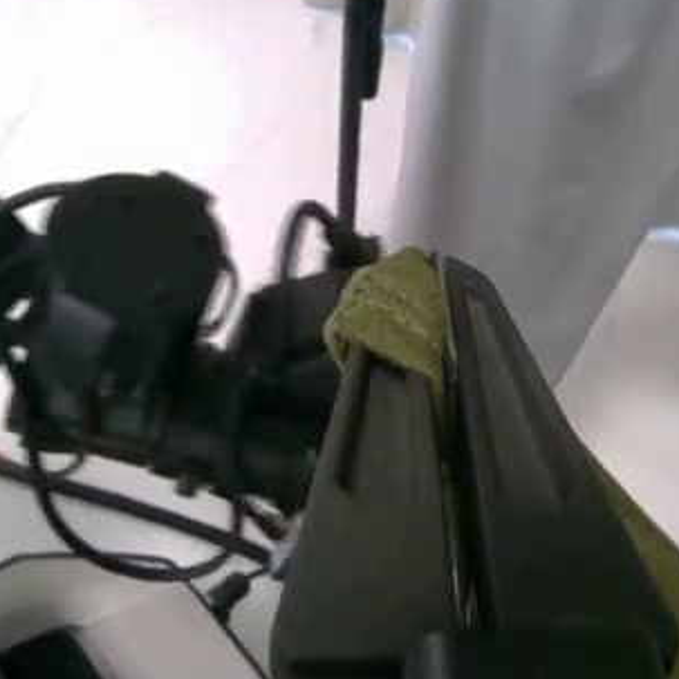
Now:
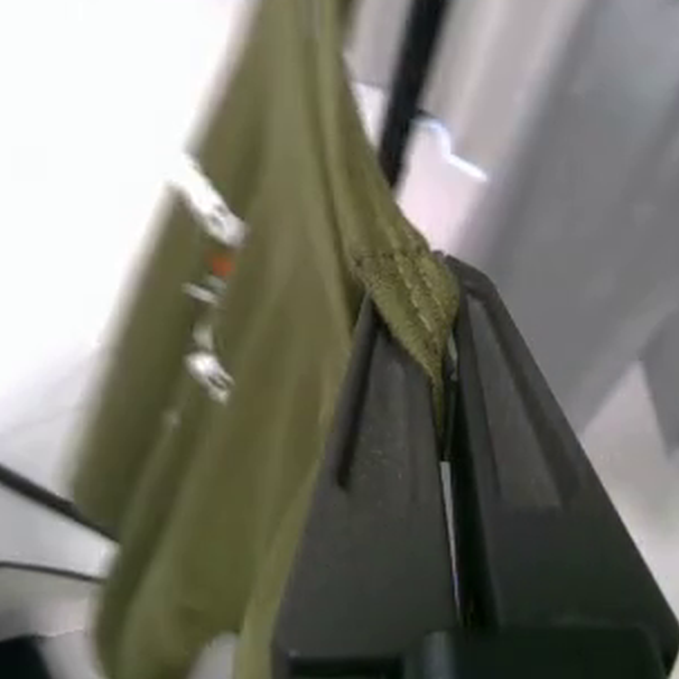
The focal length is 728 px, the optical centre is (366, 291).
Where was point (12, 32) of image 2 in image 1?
out of view
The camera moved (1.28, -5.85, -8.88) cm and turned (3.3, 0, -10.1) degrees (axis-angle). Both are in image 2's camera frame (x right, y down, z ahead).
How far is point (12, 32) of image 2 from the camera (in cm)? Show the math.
Match in image 1: out of view, so can't triangulate
Depth by eye ≈ 172.7 cm
